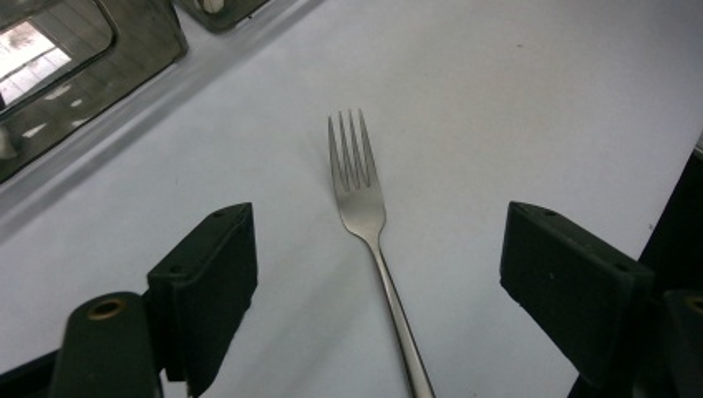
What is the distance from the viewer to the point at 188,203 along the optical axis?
0.177 m

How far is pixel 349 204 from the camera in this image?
0.606ft

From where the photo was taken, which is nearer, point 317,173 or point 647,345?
point 647,345

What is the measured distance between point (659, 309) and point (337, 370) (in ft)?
0.414

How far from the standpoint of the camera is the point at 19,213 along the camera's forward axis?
0.545ft

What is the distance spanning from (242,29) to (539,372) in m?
0.246

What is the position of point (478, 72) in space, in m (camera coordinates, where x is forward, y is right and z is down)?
(0.227, 0.082, -0.080)

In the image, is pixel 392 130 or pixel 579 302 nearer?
pixel 579 302

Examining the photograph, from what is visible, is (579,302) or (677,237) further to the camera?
(677,237)

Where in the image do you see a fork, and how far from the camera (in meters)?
(362, 206), 0.185 meters

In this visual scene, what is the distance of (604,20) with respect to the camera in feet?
0.841

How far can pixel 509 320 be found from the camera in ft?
0.573

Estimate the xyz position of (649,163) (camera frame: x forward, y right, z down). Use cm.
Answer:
(21.7, 18.3, -2.2)

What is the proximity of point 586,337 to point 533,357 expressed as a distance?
4.56 inches

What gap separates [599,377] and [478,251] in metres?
0.118

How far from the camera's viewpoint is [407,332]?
164mm

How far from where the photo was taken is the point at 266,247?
0.174 meters

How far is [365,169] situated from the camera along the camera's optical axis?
19.3 cm
